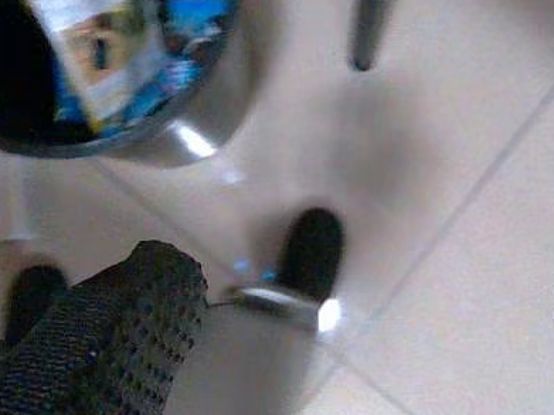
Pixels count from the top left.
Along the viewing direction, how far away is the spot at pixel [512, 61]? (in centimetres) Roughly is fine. 61 cm
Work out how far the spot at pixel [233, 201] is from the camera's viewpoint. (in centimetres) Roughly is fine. 63 cm
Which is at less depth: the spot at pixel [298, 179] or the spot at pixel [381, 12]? the spot at pixel [381, 12]
